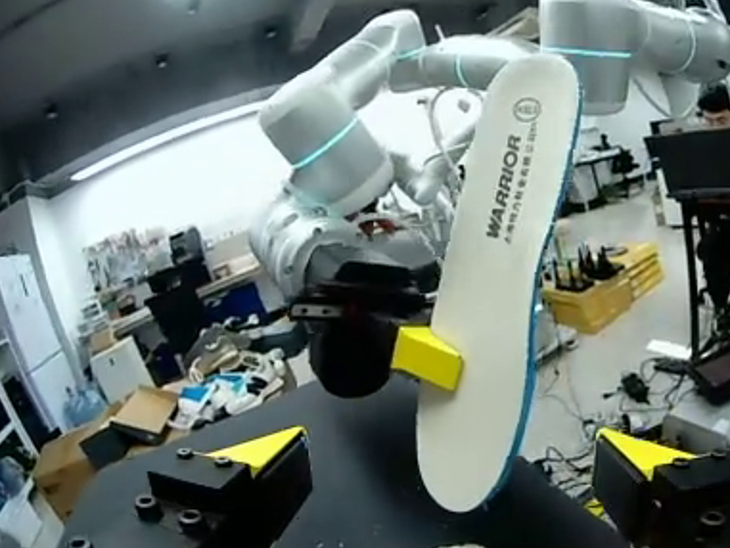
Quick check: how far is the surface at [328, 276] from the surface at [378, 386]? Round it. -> 0.10 meters
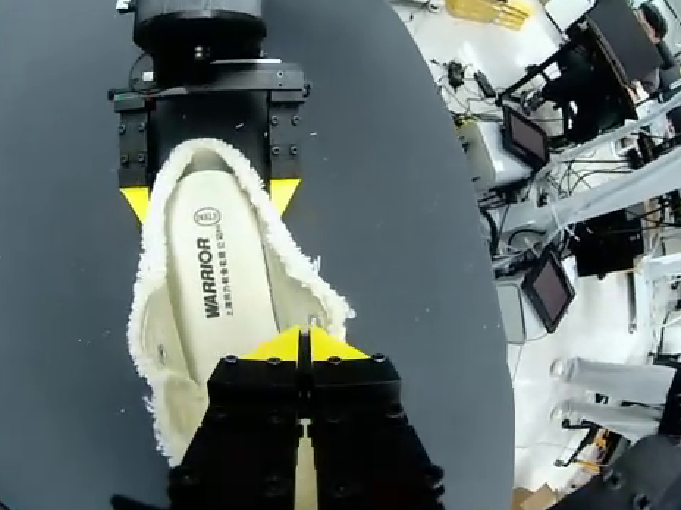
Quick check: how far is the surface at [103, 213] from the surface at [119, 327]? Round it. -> 0.09 meters
